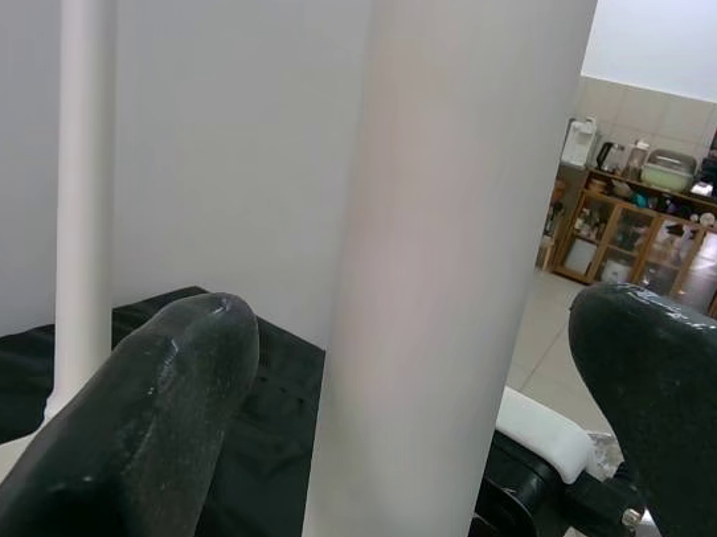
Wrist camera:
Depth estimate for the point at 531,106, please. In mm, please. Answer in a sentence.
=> From the viewpoint of this photo, the point at 531,106 is 83mm away.
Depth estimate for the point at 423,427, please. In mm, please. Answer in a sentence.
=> From the viewpoint of this photo, the point at 423,427 is 98mm away.
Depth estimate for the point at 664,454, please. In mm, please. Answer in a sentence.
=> From the viewpoint of this photo, the point at 664,454 is 74mm away.
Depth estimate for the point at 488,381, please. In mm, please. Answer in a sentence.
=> From the viewpoint of this photo, the point at 488,381 is 100mm away.
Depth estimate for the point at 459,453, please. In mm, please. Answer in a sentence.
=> From the viewpoint of this photo, the point at 459,453 is 102mm away.
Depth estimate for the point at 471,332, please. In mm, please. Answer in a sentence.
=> From the viewpoint of this photo, the point at 471,332 is 95mm away.
